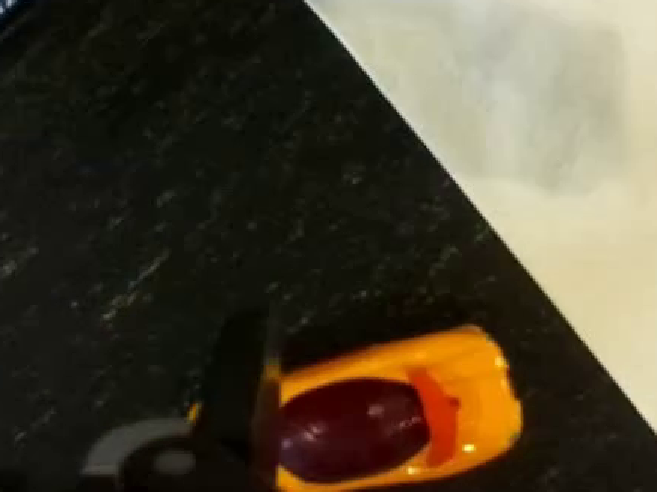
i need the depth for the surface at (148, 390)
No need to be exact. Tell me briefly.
It's about 0.25 m away.
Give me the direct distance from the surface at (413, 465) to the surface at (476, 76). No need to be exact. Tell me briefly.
About 0.08 m apart.
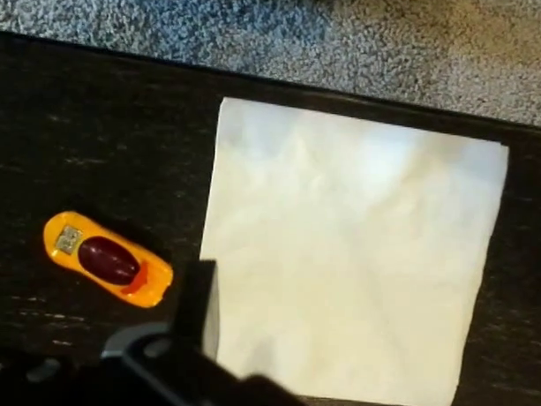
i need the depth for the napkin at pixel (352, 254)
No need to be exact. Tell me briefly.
It's about 0.37 m away.
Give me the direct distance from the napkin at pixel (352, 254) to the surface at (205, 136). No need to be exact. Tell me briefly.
About 0.11 m apart.
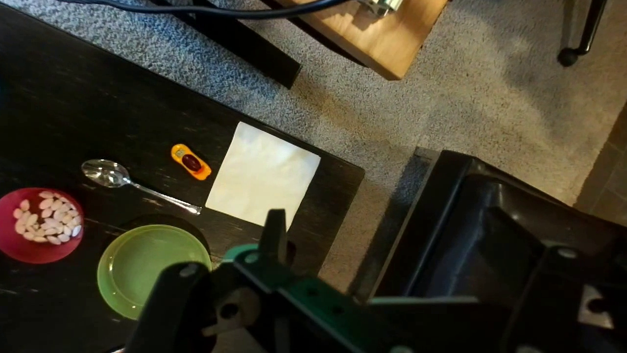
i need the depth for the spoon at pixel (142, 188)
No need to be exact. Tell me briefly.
It's about 0.61 m away.
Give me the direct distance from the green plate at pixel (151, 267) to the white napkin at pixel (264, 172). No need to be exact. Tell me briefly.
About 0.26 m apart.
